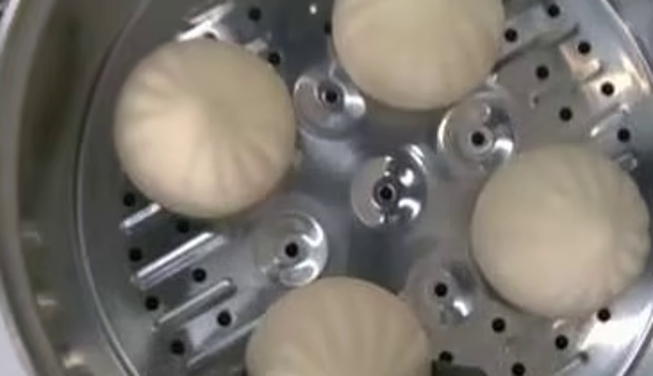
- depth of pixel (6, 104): 20.6 centimetres
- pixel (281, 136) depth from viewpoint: 24.1 centimetres
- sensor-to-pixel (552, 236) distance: 23.7 centimetres
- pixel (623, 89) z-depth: 27.2 centimetres
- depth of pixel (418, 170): 27.1 centimetres
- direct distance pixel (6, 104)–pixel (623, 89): 25.5 centimetres
